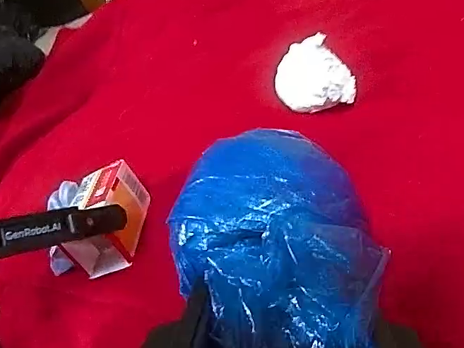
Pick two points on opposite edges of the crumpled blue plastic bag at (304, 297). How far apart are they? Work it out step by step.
Physical size ≈ 4.5 cm
Opposite edges: (211, 317), (381, 281)
Size in pixels = √((381 − 211)² + (317 − 281)²) = 174 px
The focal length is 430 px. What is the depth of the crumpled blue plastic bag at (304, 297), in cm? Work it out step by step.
Distance from the camera = focal length × physical size ÷ size in pixels = 430 × 4.5 ÷ 174 = 11.1 cm
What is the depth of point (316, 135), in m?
0.313
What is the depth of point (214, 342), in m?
0.102
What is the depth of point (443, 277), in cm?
19.7
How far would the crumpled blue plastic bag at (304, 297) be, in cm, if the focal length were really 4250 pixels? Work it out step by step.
Distance from the camera = focal length × physical size ÷ size in pixels = 4250 × 4.5 ÷ 174 = 109.9 cm
